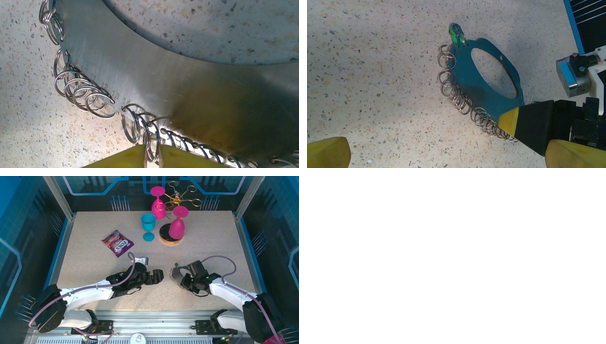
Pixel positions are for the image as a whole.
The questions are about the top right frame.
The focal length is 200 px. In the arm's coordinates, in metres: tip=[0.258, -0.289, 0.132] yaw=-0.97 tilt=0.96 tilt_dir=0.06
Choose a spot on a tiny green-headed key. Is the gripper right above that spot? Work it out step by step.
Tiny green-headed key: pixel (457, 35)
Spot straight below the gripper: (372, 143)
Gap right in the picture: about 0.098 m
Gap up in the picture: about 0.144 m
Picture right, in the arm's axes = (cos(yaw), sin(yaw)) = (cos(-0.97), sin(-0.97)) = (0.565, -0.825)
Picture up, in the arm's axes = (-sin(yaw), cos(yaw)) = (0.825, 0.565)
Move = gap right * picture right + gap up * picture up = 0.098 * (0.565, -0.825) + 0.144 * (0.825, 0.565) = (0.174, 0.001) m
Goal = tip + move = (0.258, -0.289) + (0.174, 0.001) = (0.432, -0.288) m
Length of the move = sqrt(0.174^2 + 0.001^2) = 0.174 m
Lined up (within 0.02 m)? 0.174 >= 0.02, so no
